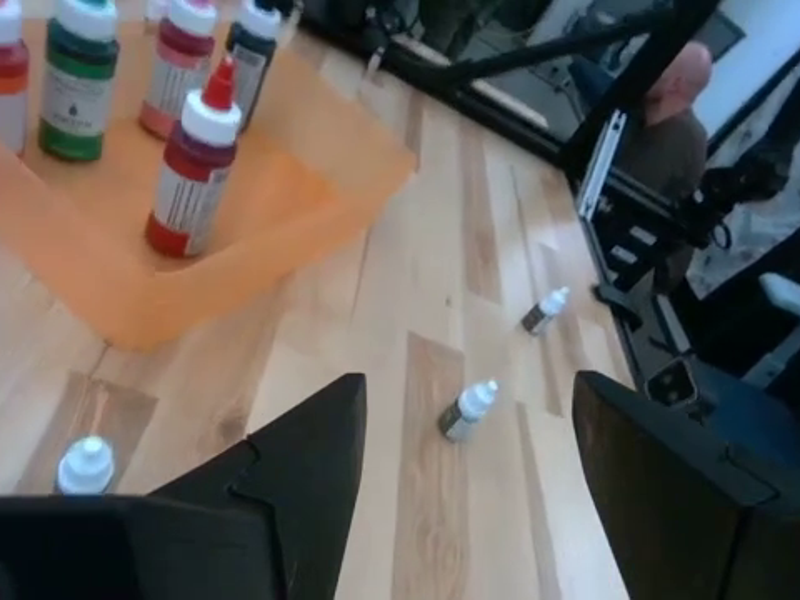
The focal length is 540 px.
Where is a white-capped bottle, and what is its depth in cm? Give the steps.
Position in the image: (549, 307)
Edge pixels: (527, 330), (568, 289)
Span in the image = √((568 - 527)² + (330 - 289)²) = 58 px
Actual span ≈ 5.1 cm
Depth = focal length × actual span / span in the image = 540 × 5.1 / 58 = 47.5 cm
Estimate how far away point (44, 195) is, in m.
0.228
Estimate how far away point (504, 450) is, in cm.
36.3
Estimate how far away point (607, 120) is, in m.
0.747
